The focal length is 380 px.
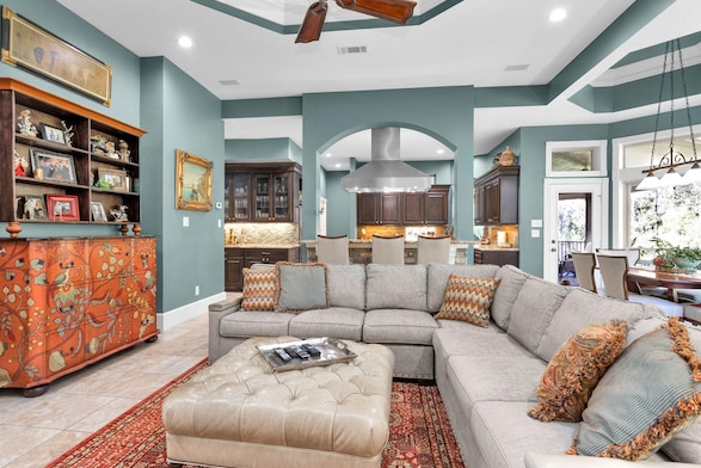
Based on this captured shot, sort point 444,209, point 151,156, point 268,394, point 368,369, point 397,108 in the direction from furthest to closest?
point 444,209, point 397,108, point 151,156, point 368,369, point 268,394

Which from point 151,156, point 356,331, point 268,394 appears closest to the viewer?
point 268,394

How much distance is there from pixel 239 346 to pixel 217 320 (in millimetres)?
858

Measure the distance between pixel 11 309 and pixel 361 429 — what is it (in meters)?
2.59

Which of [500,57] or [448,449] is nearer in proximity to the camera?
[448,449]

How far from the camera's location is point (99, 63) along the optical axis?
3824mm

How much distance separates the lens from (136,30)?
12.7ft

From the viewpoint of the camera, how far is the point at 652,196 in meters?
6.22

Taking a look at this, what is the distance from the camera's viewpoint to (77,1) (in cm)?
340

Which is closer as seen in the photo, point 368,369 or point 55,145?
point 368,369

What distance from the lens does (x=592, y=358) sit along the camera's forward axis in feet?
4.47

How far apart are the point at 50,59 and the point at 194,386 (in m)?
3.26

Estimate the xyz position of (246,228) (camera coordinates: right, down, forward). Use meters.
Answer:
(-2.22, -0.11, 8.11)

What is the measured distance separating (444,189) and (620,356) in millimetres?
8257

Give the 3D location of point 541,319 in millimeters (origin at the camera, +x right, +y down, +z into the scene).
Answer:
(1131, 507, 2269)

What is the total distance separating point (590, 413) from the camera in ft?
3.92

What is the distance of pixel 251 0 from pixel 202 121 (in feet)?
6.86

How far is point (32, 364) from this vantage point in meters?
2.58

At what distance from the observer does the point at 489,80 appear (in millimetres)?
5216

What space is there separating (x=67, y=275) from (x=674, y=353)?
352 centimetres

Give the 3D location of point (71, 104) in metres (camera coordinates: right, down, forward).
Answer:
(-2.30, -1.06, 3.12)

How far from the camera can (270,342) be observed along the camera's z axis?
245 cm
